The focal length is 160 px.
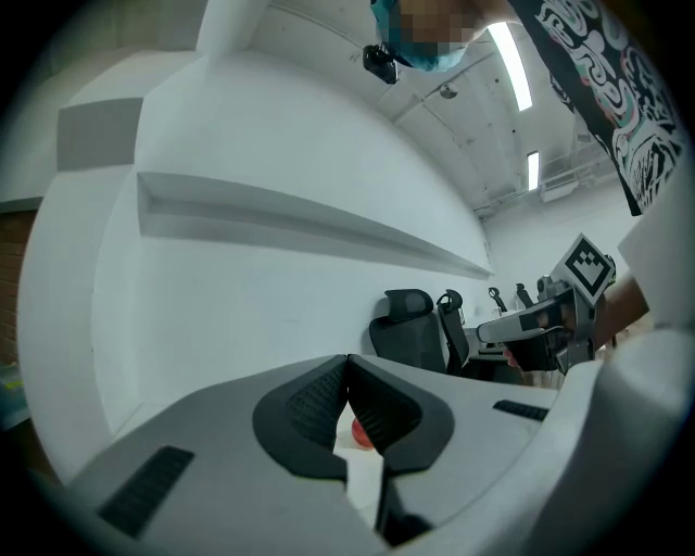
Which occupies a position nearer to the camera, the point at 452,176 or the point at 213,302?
the point at 213,302

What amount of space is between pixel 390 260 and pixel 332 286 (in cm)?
48.0

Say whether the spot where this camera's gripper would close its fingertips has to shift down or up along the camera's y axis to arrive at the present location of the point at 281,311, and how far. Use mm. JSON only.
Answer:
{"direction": "down", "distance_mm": 86}

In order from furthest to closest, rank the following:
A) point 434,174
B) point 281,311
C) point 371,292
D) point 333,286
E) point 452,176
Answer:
point 452,176 → point 434,174 → point 371,292 → point 333,286 → point 281,311

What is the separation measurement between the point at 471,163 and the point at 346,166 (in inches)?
102.42

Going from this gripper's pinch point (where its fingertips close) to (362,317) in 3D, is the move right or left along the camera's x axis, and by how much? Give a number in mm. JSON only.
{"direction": "right", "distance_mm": 65}

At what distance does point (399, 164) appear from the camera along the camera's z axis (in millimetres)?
1226

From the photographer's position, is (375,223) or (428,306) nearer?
(375,223)

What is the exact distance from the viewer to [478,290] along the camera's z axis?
2154mm

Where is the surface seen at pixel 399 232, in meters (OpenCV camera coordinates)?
(0.304, -0.254, 0.929)

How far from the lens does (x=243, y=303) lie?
1.754 feet

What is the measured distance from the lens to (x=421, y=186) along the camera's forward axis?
4.454ft

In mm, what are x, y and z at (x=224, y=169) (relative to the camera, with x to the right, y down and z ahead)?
(-434, -372, 433)

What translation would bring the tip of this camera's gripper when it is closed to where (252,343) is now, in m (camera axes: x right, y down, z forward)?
(-0.350, 0.192, 0.405)

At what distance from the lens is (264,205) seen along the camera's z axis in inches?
23.00

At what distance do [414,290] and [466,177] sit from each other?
274.8 cm

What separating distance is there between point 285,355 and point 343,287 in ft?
1.332

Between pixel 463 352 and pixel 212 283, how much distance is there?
5.115 ft

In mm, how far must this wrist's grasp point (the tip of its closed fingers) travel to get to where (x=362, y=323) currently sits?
723

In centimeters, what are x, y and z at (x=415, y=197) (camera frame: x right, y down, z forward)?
(54.4, -63.5, 118.9)

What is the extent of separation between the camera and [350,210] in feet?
2.398

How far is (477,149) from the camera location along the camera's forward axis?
66.64 inches

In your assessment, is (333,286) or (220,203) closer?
(220,203)

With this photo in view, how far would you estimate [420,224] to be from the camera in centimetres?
110.6

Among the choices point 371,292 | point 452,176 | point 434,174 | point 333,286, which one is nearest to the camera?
point 333,286

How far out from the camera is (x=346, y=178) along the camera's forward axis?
0.779 meters

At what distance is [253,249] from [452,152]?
114.00 inches
